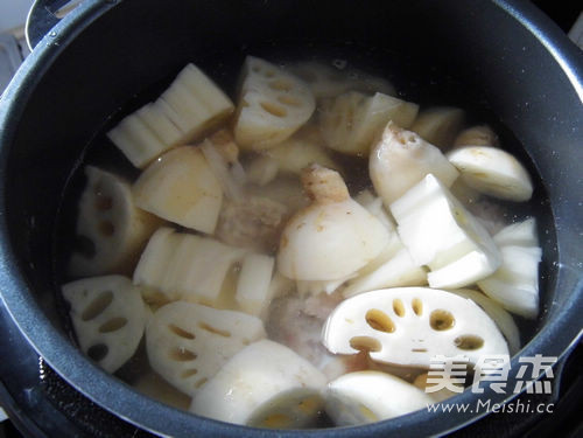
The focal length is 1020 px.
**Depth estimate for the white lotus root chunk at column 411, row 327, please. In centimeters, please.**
41.1cm

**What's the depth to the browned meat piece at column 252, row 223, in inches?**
18.2in

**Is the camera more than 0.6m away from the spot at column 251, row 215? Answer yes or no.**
No

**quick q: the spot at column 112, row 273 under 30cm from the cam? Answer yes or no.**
No

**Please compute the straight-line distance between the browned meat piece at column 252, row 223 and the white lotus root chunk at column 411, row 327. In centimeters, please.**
9.3cm

